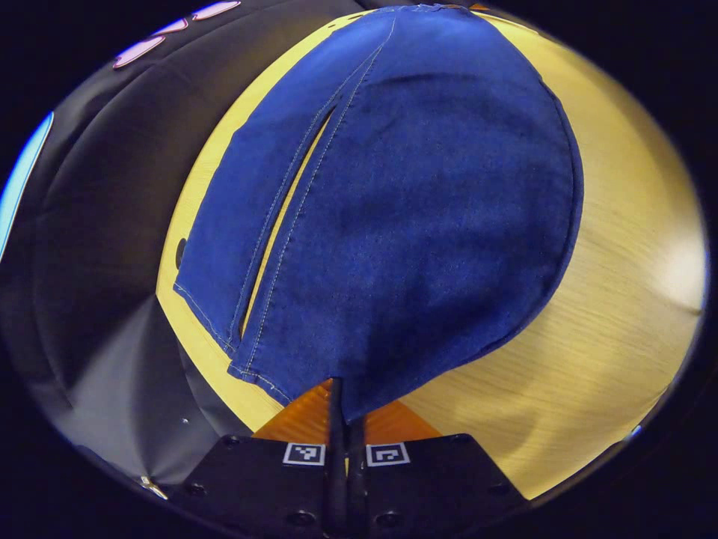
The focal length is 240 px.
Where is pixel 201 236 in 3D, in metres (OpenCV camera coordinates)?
(-0.193, -0.048, 0.247)

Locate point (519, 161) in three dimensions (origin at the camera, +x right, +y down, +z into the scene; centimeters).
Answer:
(9.1, -6.9, 9.9)

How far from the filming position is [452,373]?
113mm

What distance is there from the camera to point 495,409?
97mm

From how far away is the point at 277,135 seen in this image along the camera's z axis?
20.6cm

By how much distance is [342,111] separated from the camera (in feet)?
0.55

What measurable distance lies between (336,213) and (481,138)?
0.11 meters

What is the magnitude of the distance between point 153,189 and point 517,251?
1.632ft

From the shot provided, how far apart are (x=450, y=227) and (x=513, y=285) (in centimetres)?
4.7

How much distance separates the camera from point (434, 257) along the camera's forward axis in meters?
0.12

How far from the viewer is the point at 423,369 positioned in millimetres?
111

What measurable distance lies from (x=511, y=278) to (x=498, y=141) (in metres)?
0.09

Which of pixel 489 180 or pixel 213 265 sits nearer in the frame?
pixel 489 180

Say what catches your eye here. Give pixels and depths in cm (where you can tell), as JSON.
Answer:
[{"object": "wooden table", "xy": [601, 314]}, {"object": "jeans", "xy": [392, 225], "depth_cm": 13.7}]

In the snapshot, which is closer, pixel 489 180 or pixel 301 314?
pixel 489 180

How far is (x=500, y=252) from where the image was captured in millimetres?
104

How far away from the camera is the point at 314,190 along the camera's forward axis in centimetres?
17.1

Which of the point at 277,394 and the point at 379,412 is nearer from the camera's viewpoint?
the point at 379,412
